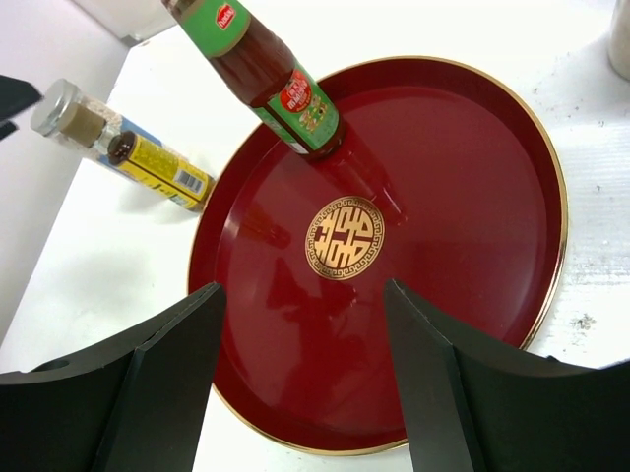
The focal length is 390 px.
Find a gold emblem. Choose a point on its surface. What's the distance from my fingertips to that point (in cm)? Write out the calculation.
Where the fingertips would meet: pixel (303, 289), depth ~ 14.9 cm
Gold emblem: pixel (346, 231), depth ~ 30.6 cm
Forward = object depth - fingertip depth = 30.6 - 14.9 = 15.7 cm
Right of the fingertips ~ 2.9 cm
Down from the fingertips ~ -2.5 cm
Distance = sqrt(forward**2 + right**2 + down**2) = sqrt(15.7**2 + 2.9**2 + (-2.5)**2) = 16.2 cm
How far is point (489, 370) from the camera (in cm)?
6.2
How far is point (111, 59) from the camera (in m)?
0.772
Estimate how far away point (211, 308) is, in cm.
12.9
